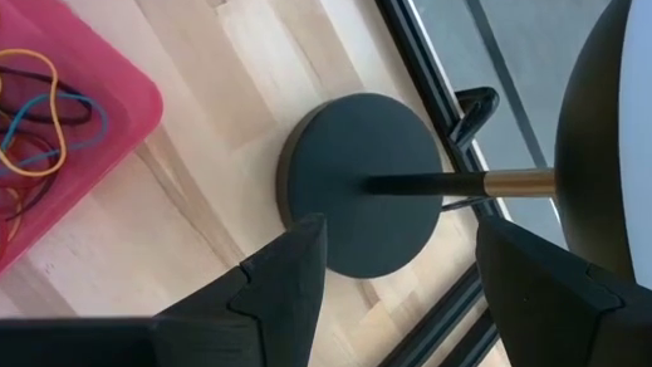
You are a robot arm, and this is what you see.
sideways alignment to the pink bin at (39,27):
left: 211 mm
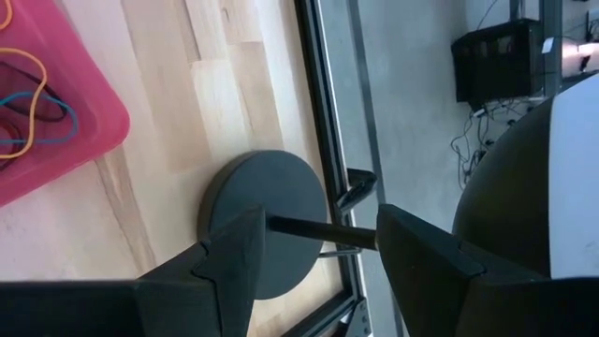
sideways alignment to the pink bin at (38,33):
left: 197 mm
